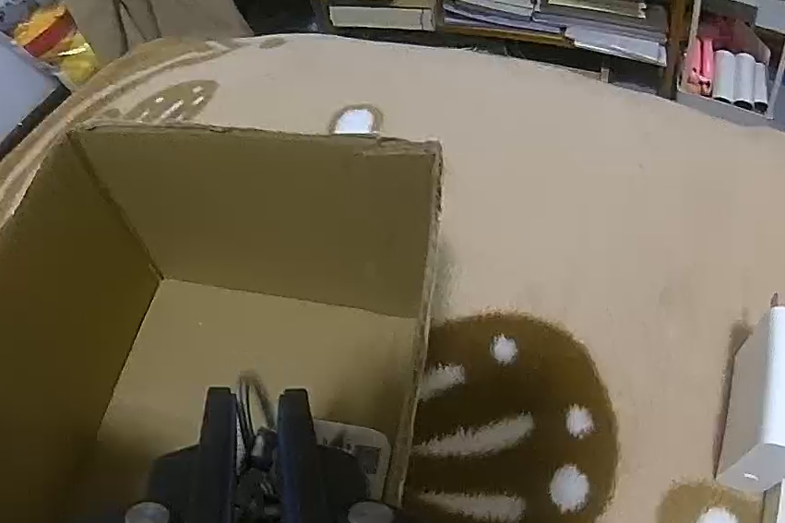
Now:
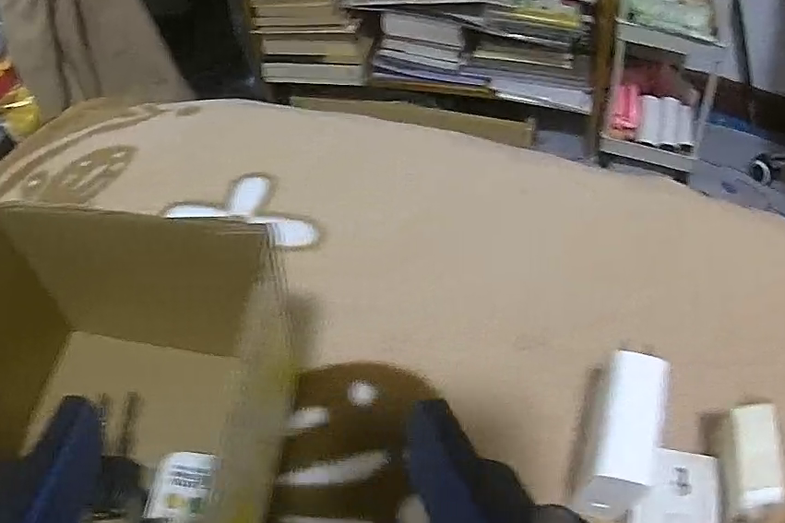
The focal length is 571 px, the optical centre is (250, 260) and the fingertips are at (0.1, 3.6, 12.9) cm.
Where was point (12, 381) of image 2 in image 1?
[95, 337]
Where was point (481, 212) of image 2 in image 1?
[606, 153]
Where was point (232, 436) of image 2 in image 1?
[409, 401]
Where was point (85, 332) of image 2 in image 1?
[178, 280]
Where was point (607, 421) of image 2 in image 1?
[769, 382]
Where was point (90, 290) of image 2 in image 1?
[190, 228]
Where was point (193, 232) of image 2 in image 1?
[338, 152]
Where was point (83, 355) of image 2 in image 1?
[173, 307]
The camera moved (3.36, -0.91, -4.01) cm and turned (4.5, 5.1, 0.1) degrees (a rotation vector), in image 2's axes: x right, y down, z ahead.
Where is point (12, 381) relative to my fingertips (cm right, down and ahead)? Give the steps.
Match in image 1: (95, 337)
Lens distortion: too large to triangulate
Estimated depth ≈ 27.4 cm
Right of the camera ≈ -12.4 cm
Down from the camera ≈ 6.3 cm
From the fingertips = (right, down, depth) - fingertips = (-12.4, 6.3, 27.4) - (0.1, 3.6, 12.9) = (-12.5, 2.7, 14.5) cm
If I closed now, would that point be between the fingertips? no
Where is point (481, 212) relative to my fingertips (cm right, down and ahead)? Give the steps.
Match in image 1: (606, 153)
Lens distortion: too large to triangulate
Estimated depth ≈ 33.9 cm
Right of the camera ≈ 14.6 cm
Down from the camera ≈ -3.1 cm
From the fingertips = (right, down, depth) - fingertips = (14.6, -3.1, 33.9) - (0.1, 3.6, 12.9) = (14.5, -6.7, 21.0) cm
If I closed now, would that point be between the fingertips? no
